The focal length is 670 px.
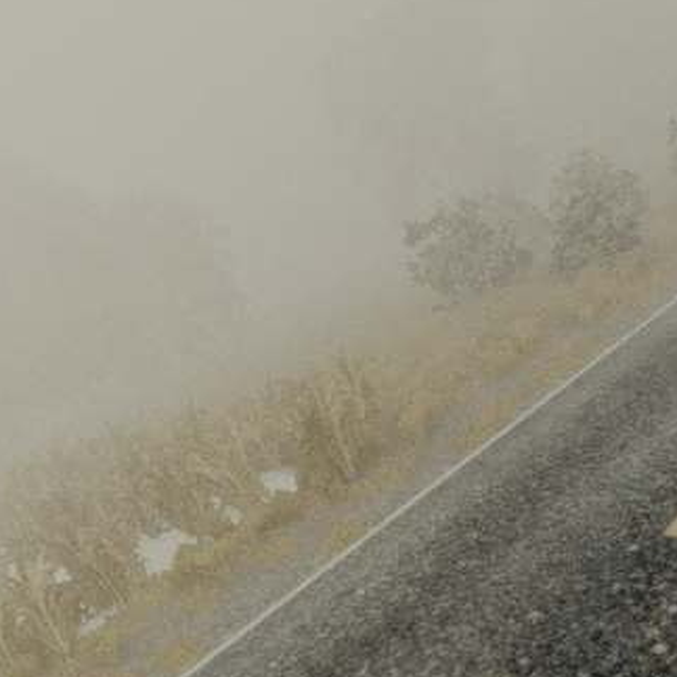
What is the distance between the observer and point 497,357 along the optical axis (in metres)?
14.0

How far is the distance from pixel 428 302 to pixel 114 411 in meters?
19.1

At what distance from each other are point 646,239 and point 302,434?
14.9 m

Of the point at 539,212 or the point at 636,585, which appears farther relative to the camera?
the point at 539,212

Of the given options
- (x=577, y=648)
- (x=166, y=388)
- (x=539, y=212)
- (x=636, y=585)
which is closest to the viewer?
(x=577, y=648)

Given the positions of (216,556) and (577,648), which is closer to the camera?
(577,648)

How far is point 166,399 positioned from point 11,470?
39.2 ft

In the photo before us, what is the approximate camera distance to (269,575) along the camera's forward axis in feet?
28.8

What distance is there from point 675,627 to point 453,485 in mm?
4215

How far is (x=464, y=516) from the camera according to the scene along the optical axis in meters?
7.82

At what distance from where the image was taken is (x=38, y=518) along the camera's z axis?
13.7m

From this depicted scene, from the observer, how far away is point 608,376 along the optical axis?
10.8m

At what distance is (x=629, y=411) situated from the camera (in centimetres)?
894

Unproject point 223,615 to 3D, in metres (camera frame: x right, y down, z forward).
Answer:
(-1.46, 3.48, 8.13)

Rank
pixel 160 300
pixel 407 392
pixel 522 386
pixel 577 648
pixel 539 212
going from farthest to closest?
pixel 160 300, pixel 539 212, pixel 407 392, pixel 522 386, pixel 577 648

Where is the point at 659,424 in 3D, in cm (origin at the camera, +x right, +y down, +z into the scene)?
(372, 104, 820)

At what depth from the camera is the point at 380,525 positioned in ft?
28.3

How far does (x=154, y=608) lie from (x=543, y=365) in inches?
337
